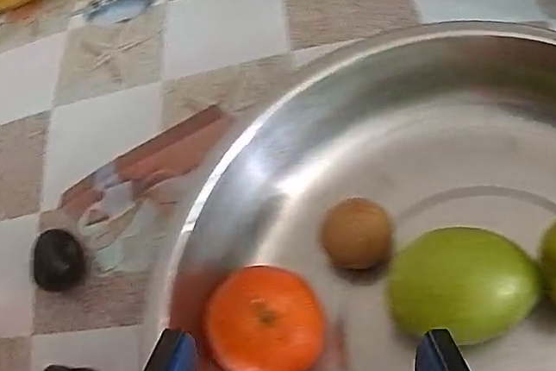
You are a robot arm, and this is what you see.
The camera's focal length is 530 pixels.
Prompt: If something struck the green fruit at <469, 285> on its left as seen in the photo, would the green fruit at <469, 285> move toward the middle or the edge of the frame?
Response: the edge

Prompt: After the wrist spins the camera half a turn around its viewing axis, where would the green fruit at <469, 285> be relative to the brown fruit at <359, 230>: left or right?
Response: left

